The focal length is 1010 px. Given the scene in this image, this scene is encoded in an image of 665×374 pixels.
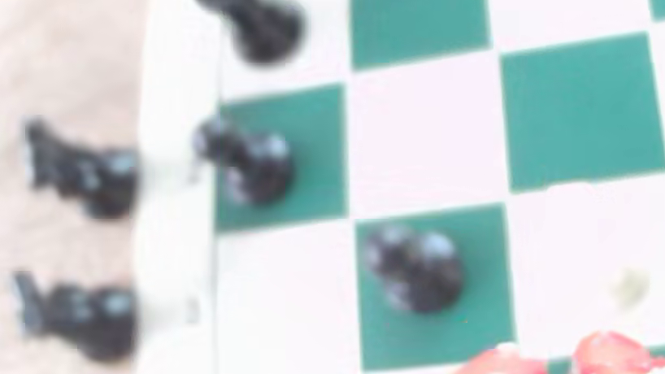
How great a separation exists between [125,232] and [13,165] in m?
0.050

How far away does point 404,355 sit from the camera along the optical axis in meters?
0.222

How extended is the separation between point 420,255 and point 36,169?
98mm

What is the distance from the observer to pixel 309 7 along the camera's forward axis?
25.9 centimetres

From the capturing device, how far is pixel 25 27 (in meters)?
0.300

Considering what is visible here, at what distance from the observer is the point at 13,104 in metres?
0.292

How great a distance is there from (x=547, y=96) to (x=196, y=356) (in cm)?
10.5

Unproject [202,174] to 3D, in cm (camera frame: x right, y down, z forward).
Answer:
(-3.4, -0.3, 25.6)

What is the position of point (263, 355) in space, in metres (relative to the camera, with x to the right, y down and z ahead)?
(-0.017, 0.040, 0.235)

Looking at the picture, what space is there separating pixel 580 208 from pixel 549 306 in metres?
0.023

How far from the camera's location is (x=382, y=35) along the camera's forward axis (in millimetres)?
248

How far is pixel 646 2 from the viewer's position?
22.4 cm

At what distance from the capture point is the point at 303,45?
0.840ft

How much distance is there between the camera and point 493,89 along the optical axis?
23.3 centimetres

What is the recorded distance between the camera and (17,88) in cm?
29.3

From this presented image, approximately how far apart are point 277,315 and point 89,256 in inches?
2.41

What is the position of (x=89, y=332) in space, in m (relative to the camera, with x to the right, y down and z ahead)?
(-0.061, 0.036, 0.237)

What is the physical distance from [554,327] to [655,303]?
2.2 centimetres
